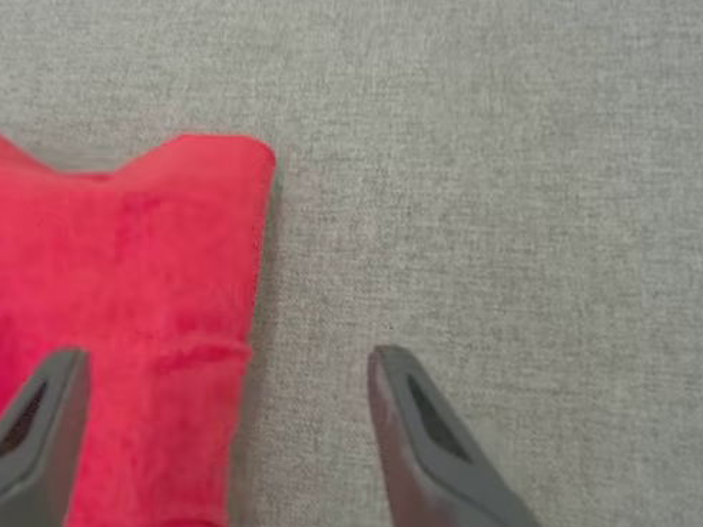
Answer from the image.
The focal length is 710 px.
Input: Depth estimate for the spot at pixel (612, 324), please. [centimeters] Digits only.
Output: 15.3
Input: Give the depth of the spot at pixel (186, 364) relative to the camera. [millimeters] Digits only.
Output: 142
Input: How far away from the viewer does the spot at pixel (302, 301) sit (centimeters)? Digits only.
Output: 16.2
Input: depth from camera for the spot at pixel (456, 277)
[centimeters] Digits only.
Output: 16.1
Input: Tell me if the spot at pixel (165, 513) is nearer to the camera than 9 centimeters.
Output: no
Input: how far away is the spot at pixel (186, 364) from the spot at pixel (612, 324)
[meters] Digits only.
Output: 0.088
